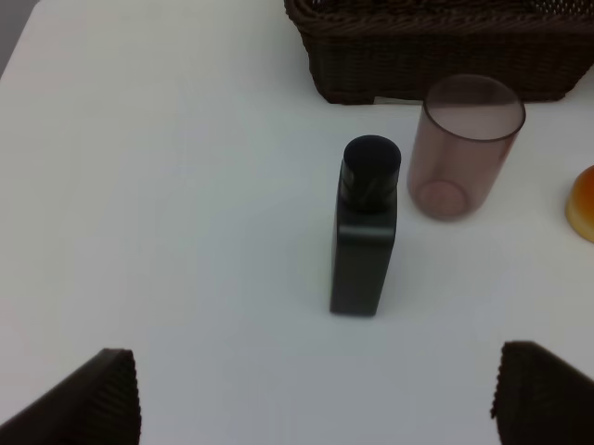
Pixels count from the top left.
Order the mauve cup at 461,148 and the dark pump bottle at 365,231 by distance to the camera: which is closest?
dark pump bottle
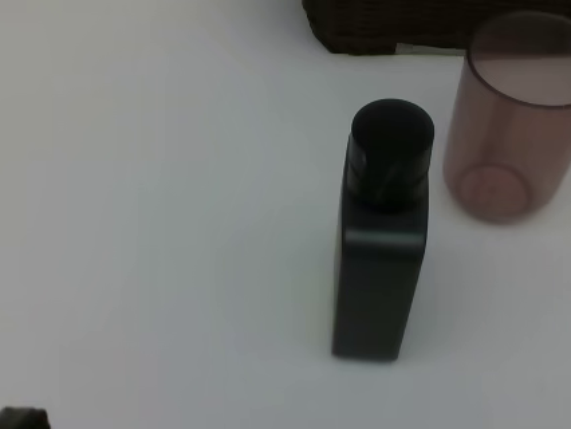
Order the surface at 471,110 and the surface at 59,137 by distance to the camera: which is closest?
surface at 471,110
